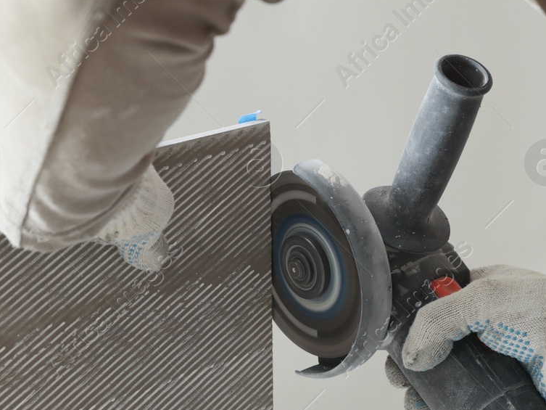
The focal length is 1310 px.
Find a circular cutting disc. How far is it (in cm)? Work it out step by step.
Location: (312, 271)
Opposite edges: (289, 171), (331, 357)
Apparent size = √((331 - 289)² + (357 - 171)²) = 191 px
Real size ≈ 11.8 cm
Depth = focal length · real size / apparent size = 1310 · 11.8 / 191 = 80.9 cm
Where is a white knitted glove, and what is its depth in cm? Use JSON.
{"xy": [531, 337], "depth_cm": 86.1}
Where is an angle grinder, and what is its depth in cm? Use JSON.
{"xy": [475, 385], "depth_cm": 84.1}
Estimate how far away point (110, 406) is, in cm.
77.5
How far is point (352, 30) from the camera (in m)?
1.502
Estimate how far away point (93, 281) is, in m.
0.751
